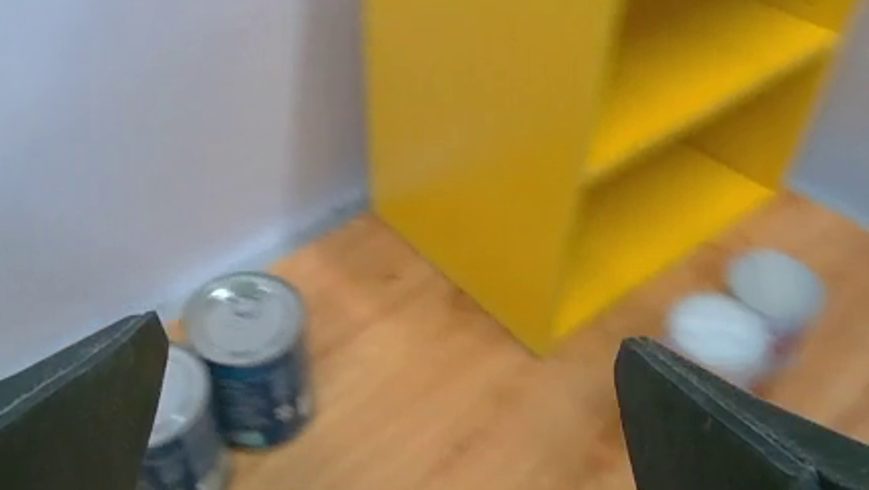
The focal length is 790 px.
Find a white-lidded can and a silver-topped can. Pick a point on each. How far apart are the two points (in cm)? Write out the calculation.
White-lidded can: at (769, 280), depth ≈ 55.5 cm
Silver-topped can: at (247, 318), depth ≈ 55.4 cm
Difference in the image plane ≈ 37.1 cm
Depth difference = 55.5 - 55.4 = 0.1 cm
Straight-line distance = √(difference in the image plane² + depth difference²) = √(37.1² + 0.1²) = 37.1 cm
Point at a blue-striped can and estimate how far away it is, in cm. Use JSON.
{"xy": [185, 474], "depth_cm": 51.5}
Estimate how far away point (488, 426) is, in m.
0.612
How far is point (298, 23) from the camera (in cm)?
66.3
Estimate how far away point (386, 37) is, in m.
0.633
